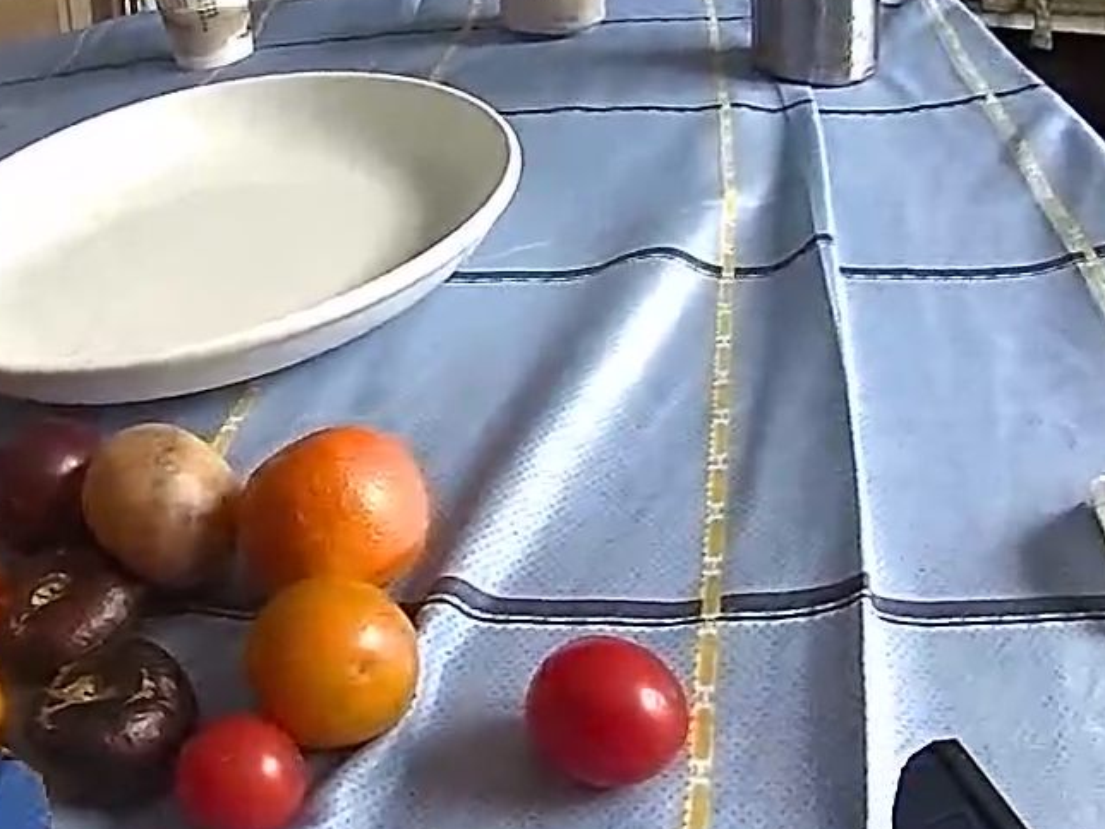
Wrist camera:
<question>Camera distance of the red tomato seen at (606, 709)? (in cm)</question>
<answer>It's about 20.2 cm away.</answer>
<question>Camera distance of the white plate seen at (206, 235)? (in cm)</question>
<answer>It's about 42.5 cm away.</answer>
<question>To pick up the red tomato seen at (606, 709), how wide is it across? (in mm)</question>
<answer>Looks like 32 mm.</answer>
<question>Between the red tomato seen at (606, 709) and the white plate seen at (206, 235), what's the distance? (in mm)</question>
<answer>Around 298 mm, point to point.</answer>
